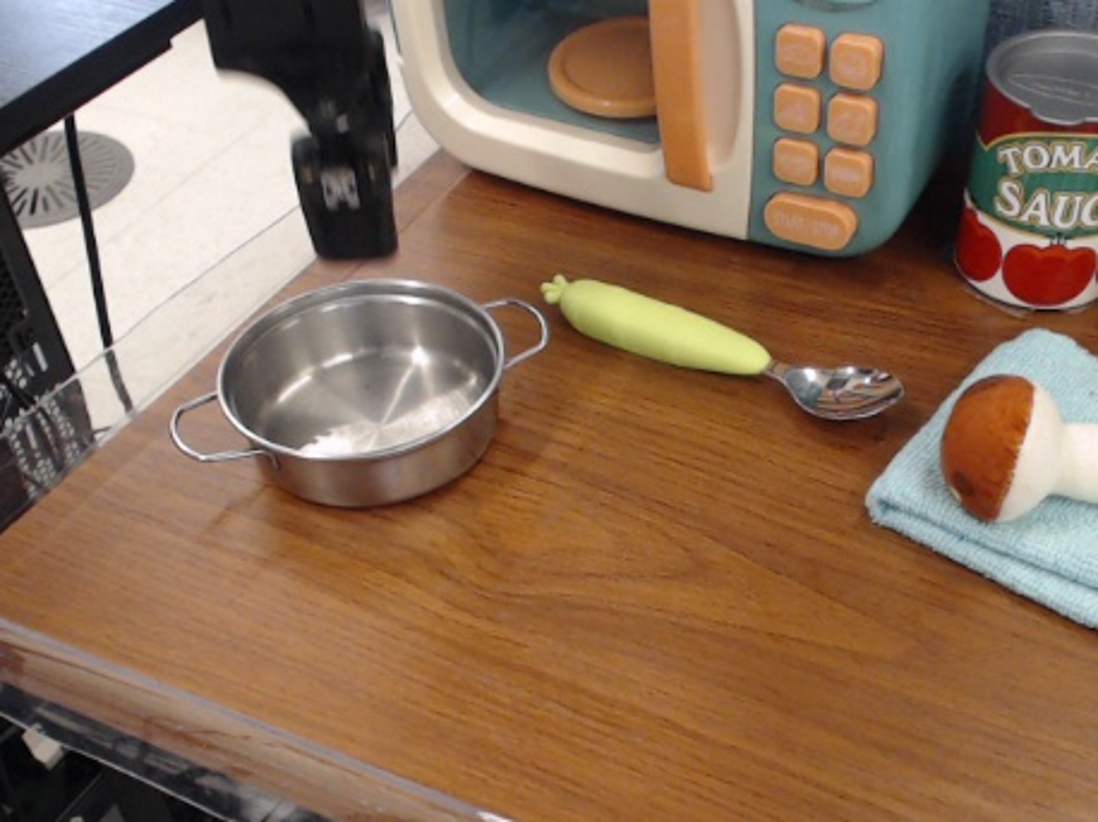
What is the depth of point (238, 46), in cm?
45.0
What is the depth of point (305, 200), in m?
0.462
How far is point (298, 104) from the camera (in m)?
0.440
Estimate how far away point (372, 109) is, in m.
0.516
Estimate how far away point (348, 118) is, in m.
0.436
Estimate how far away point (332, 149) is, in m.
0.443
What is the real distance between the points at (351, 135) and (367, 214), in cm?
3.6
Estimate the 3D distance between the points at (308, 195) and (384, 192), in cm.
2.4
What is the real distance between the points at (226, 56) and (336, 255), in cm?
7.0
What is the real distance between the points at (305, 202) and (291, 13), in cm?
5.6
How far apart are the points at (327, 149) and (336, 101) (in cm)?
1.4
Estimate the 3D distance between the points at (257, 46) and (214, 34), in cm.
1.3
